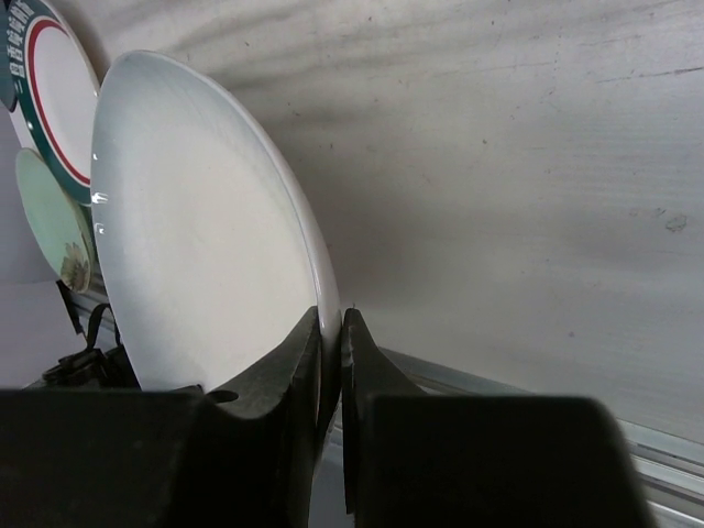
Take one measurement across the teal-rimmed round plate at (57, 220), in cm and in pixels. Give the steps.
Real span ≈ 19.0 cm
Edges: (24, 148), (88, 286)
Apparent span = √((88 - 24)² + (286 - 148)²) = 152 px
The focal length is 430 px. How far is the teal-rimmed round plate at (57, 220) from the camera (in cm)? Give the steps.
Distance from the camera = focal length · real span / apparent span = 430 · 19.0 / 152 = 53.8 cm
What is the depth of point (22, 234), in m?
0.648
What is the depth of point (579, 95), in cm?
17.3
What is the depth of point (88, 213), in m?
0.520
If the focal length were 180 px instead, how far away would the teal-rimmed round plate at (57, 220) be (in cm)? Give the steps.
Distance from the camera = focal length · real span / apparent span = 180 · 19.0 / 152 = 22.5 cm
